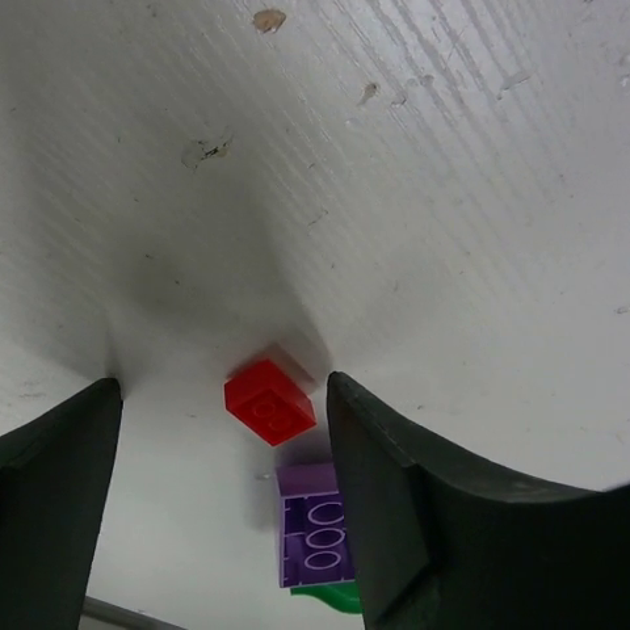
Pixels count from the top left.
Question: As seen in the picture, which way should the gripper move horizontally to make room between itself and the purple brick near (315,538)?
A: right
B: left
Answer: B

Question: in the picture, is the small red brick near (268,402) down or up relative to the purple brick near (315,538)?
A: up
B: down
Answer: A

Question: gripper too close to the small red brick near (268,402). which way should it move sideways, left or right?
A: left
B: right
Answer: A

